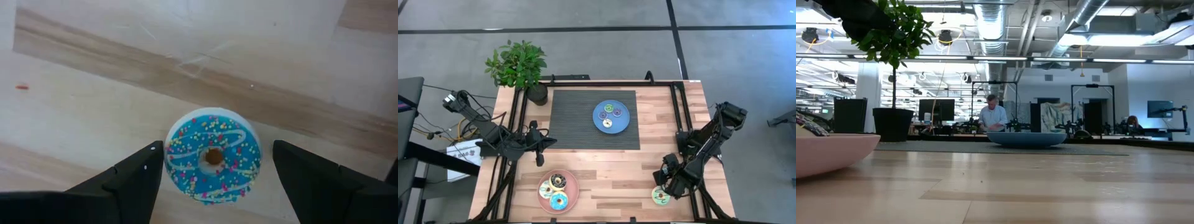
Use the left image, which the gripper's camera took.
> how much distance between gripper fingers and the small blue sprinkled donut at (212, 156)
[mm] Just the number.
14
